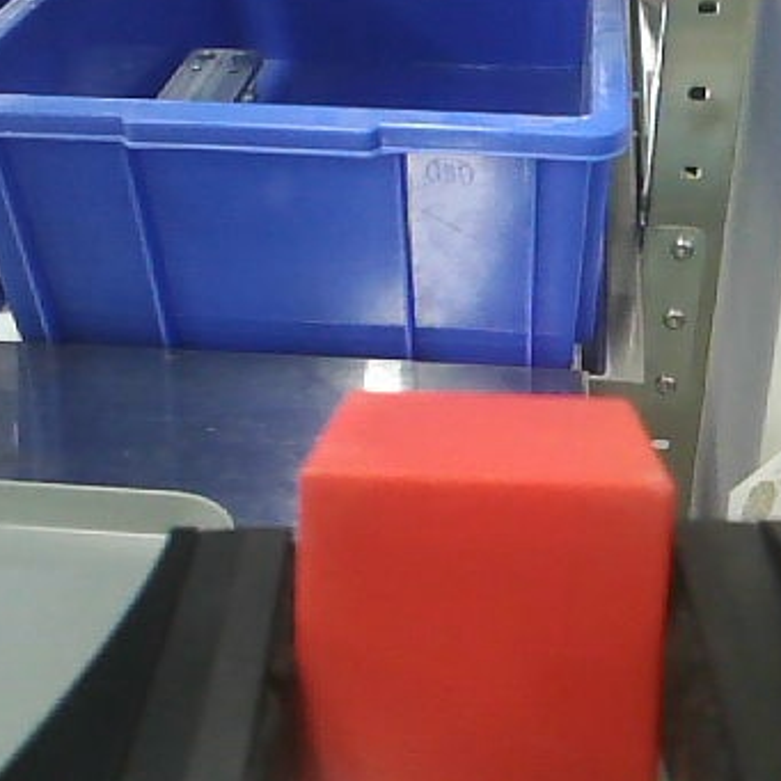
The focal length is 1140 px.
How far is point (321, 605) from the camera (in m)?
0.102
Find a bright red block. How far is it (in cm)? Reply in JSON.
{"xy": [482, 610], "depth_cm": 10.3}
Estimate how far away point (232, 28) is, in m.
0.948
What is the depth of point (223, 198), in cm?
55.1
